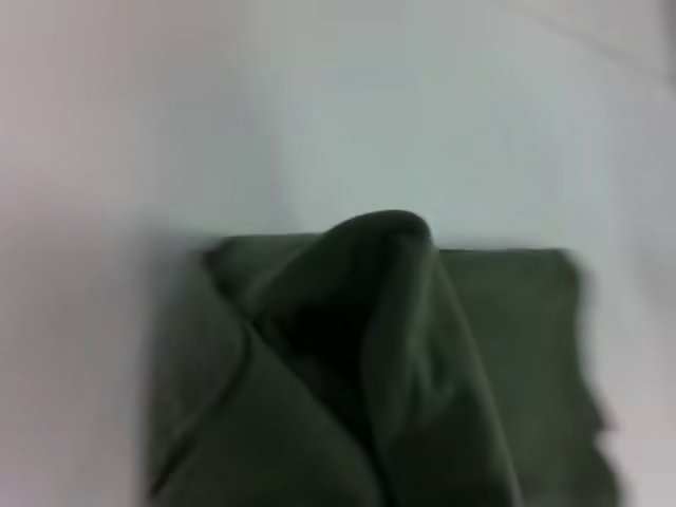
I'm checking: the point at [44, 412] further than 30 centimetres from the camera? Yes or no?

No.

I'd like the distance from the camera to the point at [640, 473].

Somewhere near 52.3 centimetres.

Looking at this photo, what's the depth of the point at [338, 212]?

Its depth is about 36.7 centimetres.

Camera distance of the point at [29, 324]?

24.8 centimetres, roughly.

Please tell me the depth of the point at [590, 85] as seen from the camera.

The camera is 62.6 centimetres from the point at [590, 85].

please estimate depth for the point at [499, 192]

Somewhere near 47.9 centimetres.

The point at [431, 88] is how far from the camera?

45.3 centimetres, roughly.

